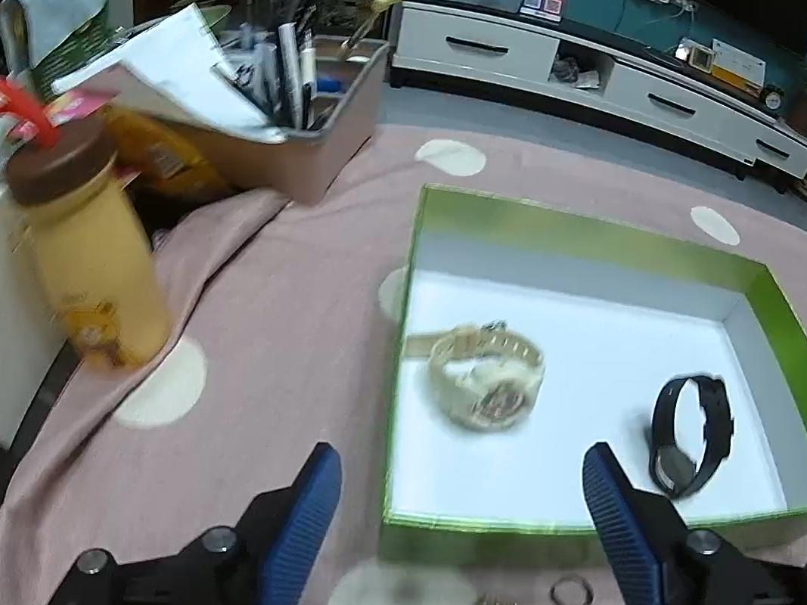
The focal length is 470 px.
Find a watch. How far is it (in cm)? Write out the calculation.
Pixel: (495, 394)
Endpoints: (429, 383), (543, 371)
Size in pixels = √((543 − 429)² + (383 − 371)²) = 115 px
True size ≈ 6.1 cm
Depth = focal length × true size ÷ size in pixels = 470 × 6.1 ÷ 115 = 24.9 cm
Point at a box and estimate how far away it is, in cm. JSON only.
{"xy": [625, 309], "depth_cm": 34.3}
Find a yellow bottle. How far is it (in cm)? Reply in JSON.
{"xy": [83, 227], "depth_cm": 16.2}
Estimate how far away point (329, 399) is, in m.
0.248
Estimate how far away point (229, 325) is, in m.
0.265
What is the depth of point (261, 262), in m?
0.305
